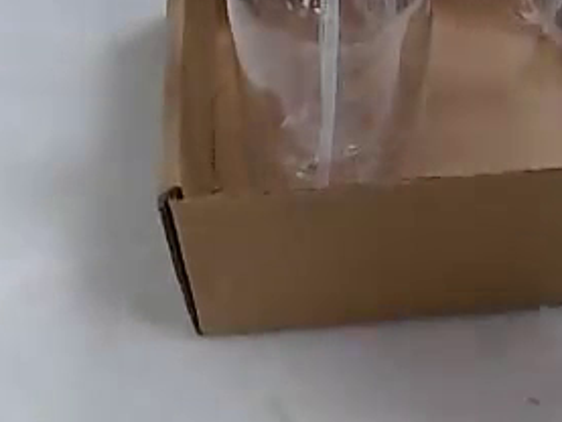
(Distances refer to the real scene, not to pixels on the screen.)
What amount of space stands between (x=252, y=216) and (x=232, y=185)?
8.8 cm

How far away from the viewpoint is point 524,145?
1.031 feet

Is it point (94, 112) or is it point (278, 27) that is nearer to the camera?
point (278, 27)

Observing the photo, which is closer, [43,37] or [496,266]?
[496,266]

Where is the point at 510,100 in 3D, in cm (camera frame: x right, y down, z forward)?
(8.2, -3.9, 32.8)

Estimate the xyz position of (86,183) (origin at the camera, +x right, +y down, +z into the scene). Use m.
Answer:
(-0.065, -0.009, 0.310)

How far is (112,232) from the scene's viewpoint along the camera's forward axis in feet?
0.964

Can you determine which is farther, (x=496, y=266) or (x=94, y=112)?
(x=94, y=112)

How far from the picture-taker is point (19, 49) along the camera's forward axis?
0.364 metres

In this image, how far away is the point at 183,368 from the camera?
0.257m

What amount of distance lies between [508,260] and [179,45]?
0.356 feet

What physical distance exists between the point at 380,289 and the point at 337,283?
0.013 m

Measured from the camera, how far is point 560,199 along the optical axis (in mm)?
228

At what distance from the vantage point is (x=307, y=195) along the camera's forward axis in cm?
22.0

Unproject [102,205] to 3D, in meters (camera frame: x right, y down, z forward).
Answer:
(-0.058, -0.001, 0.303)

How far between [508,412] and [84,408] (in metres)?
0.115

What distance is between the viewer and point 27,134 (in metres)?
0.329

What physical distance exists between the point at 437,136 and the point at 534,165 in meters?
0.034

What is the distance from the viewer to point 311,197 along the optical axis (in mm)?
221

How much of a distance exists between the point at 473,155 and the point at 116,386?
14.3 centimetres

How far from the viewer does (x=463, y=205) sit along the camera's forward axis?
0.745ft
